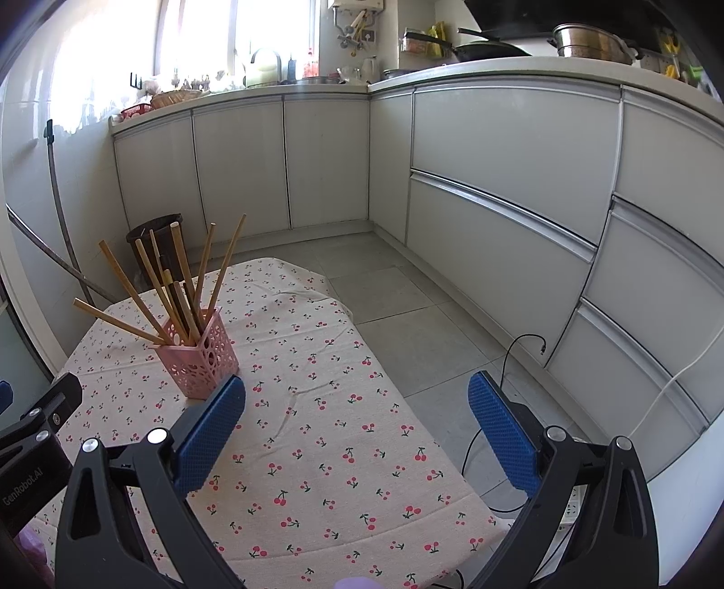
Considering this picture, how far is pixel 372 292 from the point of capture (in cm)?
99.9

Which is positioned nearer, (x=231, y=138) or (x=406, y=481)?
(x=406, y=481)

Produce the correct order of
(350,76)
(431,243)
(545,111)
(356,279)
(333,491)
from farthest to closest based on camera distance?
(350,76), (356,279), (431,243), (545,111), (333,491)

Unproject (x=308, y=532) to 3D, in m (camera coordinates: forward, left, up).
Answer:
(0.189, 0.045, -0.215)

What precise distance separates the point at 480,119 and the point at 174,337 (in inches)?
31.37

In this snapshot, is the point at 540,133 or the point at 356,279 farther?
the point at 356,279

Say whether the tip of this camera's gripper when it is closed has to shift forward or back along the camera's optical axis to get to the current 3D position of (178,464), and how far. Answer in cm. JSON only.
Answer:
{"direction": "back", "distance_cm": 7.8}

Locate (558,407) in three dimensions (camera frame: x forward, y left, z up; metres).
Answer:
(0.550, -0.528, -0.283)

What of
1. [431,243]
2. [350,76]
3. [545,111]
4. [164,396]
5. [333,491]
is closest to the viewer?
[333,491]

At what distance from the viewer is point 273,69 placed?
1110 millimetres

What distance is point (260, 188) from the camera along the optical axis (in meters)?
1.132

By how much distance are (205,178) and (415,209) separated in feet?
2.943

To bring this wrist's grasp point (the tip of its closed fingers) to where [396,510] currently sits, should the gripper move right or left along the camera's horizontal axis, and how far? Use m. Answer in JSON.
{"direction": "right", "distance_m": 0.037}

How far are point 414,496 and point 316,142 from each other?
128.1cm

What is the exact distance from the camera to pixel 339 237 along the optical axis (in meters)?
1.406

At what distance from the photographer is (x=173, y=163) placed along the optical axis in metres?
0.902

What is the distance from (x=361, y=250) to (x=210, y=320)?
3.448ft

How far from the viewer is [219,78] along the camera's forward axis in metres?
1.133

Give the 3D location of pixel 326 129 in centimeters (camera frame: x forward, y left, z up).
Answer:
(108.4, 13.8, 76.2)

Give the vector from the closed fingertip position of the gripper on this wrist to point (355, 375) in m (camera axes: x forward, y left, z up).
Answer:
(0.228, 0.003, -0.063)

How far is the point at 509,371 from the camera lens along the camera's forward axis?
2.209ft

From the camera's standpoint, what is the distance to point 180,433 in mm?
61

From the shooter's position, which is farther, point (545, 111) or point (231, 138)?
point (231, 138)

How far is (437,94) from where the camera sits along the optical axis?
66.6 centimetres

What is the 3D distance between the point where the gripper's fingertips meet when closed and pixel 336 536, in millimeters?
190

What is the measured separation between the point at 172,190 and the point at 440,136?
1.097m

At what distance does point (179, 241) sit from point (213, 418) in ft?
0.597
